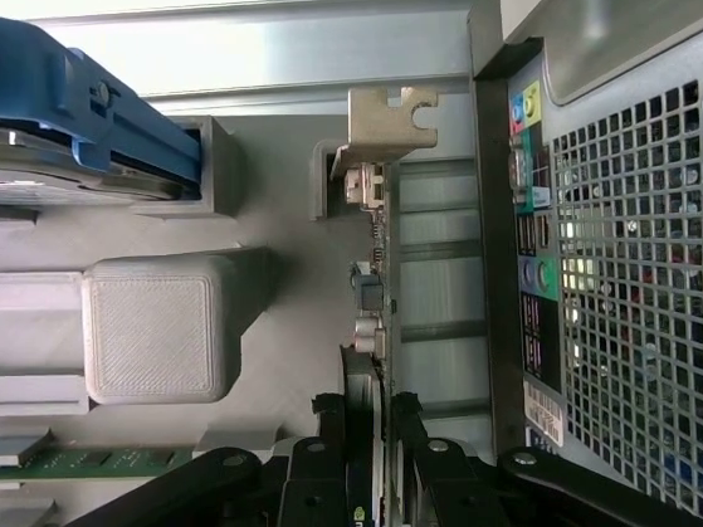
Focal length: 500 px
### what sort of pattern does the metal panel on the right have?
a grid of square holes

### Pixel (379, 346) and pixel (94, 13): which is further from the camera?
Pixel (94, 13)

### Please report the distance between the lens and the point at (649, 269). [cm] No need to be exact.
13 centimetres

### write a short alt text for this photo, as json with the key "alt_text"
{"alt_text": "a black gripper holding an expansion card upright above a grey surface, near a computer case with a metal mesh"}

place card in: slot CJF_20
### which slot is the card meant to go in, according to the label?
slot CJF_20

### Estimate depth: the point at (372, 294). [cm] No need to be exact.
16 centimetres

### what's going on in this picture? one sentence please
a black robotic gripper is holding a computer card with a metal bracket over a grey fixture, with other parts to the left and a computer case with ports and a mesh panel to the right.

